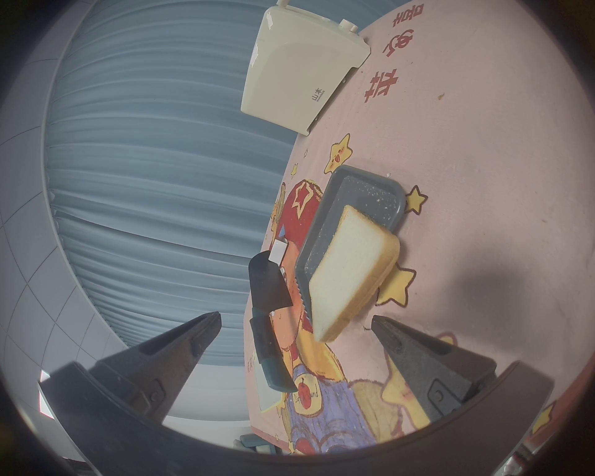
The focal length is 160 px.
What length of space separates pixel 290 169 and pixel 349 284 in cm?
38.1

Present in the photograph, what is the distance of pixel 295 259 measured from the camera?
0.27 metres

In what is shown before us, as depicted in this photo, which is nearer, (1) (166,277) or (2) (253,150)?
(2) (253,150)

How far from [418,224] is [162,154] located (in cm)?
113.2

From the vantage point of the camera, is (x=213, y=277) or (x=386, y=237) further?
(x=213, y=277)

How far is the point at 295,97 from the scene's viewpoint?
228mm

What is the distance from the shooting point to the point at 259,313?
0.684 feet

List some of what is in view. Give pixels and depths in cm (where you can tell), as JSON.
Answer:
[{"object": "teal-handled knife", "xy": [268, 322]}, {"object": "cream toaster", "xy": [302, 64]}, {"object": "small grey plate", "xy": [362, 199], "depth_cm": 13.5}]

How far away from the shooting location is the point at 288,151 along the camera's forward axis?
859 millimetres

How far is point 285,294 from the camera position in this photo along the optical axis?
26.0 centimetres

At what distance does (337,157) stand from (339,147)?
14 mm

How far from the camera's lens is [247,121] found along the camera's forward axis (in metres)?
0.72

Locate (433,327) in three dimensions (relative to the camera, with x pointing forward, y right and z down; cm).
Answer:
(6.4, 7.4, 4.9)

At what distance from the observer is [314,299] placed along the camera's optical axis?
0.472ft

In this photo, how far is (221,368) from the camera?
247.7 centimetres

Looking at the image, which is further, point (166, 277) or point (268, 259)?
point (166, 277)

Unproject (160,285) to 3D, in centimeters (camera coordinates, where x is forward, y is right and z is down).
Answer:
(116.1, -125.8, 43.7)

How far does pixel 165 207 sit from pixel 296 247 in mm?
1056
